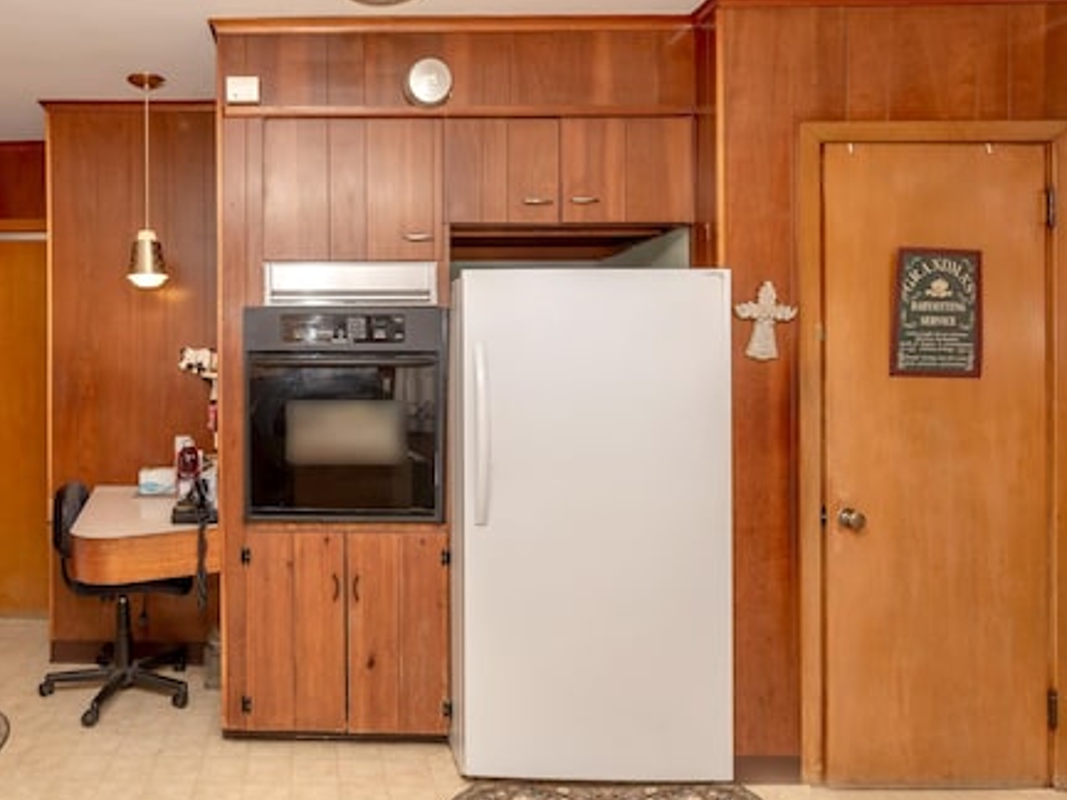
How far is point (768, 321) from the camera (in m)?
2.732
